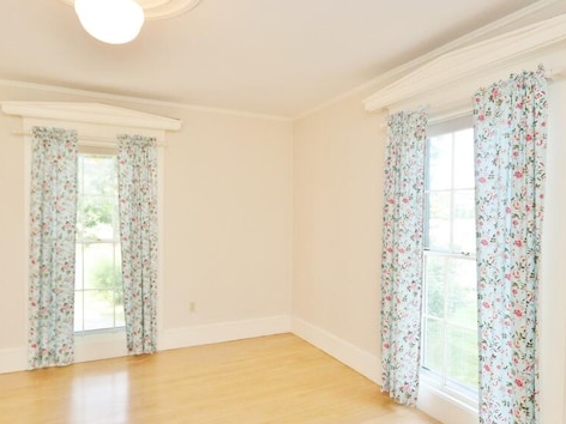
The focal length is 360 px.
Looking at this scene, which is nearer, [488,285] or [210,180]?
[488,285]

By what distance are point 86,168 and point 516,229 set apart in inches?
140

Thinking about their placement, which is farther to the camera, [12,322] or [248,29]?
[12,322]

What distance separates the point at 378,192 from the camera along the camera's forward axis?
304cm

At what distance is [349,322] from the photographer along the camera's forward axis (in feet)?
11.1

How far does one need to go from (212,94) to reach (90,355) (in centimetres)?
279

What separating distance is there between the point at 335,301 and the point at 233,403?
1410mm

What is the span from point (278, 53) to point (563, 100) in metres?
1.69

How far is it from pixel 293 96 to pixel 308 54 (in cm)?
94

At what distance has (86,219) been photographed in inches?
136

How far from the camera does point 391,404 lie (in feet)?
8.79

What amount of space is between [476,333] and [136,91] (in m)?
3.44

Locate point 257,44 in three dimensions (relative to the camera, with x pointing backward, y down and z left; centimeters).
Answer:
(-241, -113, 18)

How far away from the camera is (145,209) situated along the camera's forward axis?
138 inches

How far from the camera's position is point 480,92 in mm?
2147

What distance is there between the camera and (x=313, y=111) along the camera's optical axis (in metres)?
3.96

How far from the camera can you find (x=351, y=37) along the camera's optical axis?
2.34 m

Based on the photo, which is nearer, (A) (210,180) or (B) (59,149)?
(B) (59,149)

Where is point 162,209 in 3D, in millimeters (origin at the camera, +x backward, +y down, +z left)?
(-3666, -32, 1265)

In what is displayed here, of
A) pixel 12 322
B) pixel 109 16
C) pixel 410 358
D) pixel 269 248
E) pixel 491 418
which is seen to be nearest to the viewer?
pixel 109 16

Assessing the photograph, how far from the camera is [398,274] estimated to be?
2.64m

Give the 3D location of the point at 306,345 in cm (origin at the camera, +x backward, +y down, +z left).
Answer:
(-387, 145, -25)

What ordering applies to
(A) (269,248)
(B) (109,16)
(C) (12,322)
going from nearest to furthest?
(B) (109,16), (C) (12,322), (A) (269,248)
